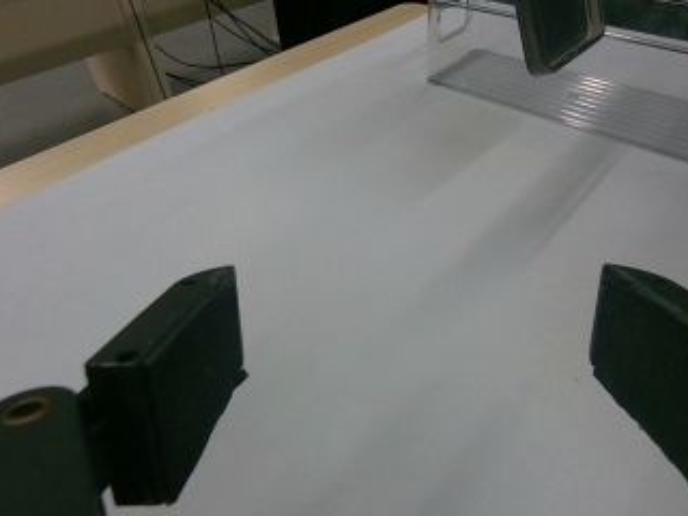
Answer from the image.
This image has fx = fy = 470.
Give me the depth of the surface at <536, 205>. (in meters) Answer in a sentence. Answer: From where the picture was taken, the surface at <536, 205> is about 0.301 m away.
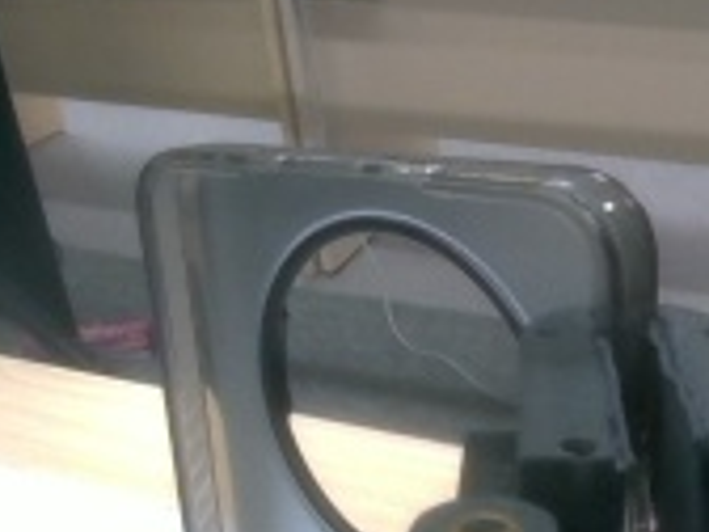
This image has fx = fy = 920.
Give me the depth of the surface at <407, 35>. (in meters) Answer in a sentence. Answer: From where the picture was taken, the surface at <407, 35> is about 1.658 m away.
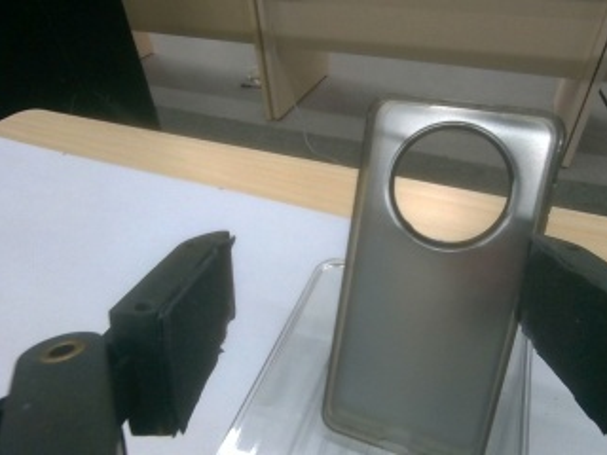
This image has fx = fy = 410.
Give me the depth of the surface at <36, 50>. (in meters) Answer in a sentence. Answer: From where the picture was taken, the surface at <36, 50> is about 1.360 m away.
